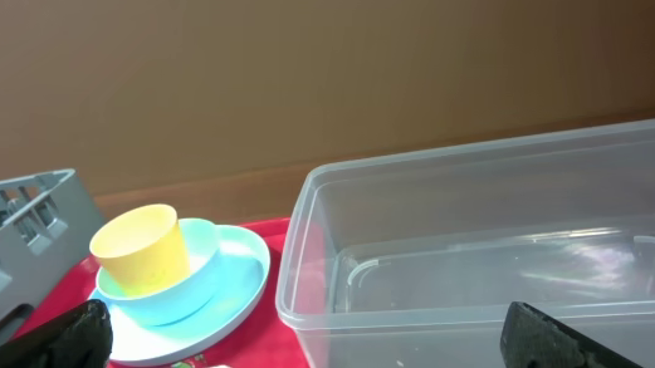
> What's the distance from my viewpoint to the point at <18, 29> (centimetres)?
about 55.8 cm
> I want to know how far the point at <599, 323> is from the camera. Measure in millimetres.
about 206 mm
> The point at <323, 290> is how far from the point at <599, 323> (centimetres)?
about 19.4 cm
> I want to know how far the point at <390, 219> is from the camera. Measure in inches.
about 15.4 in
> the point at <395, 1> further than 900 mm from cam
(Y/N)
N
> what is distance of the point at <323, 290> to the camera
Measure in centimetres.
about 34.3 cm
